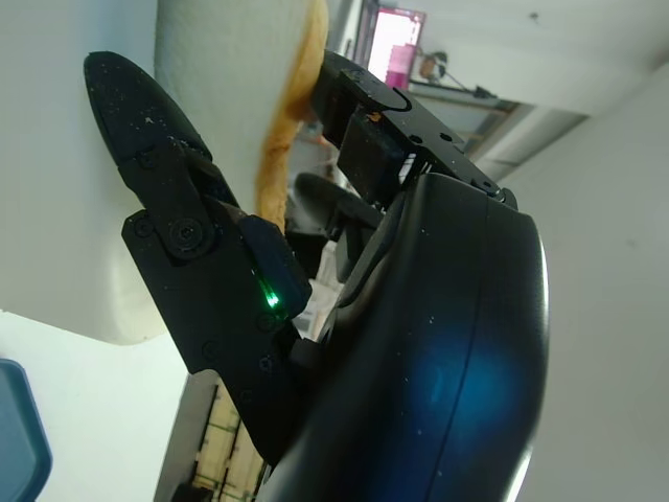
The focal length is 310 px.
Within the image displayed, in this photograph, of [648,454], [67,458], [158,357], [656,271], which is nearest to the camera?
[67,458]

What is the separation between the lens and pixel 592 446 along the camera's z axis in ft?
4.97

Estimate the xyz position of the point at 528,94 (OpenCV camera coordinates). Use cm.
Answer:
(168.2, -124.0, 255.9)

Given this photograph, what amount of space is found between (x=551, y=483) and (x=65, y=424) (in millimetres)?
2238

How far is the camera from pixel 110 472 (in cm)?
37.1

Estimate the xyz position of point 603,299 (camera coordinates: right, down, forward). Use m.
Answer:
(1.615, 0.311, 1.785)

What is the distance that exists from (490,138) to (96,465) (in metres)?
3.79

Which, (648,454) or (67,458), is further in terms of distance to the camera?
(648,454)

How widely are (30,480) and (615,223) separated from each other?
8.757 ft

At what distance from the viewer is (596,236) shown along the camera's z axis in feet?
6.59

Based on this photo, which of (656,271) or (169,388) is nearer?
(169,388)

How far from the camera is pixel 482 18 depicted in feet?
7.17

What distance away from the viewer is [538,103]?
2.60m

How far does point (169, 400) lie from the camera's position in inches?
19.30

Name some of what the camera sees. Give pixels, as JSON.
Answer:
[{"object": "crust", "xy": [284, 145]}]

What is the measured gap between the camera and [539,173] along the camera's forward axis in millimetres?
2884

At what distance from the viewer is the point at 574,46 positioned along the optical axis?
2154mm

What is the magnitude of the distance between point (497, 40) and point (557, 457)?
8.902 feet
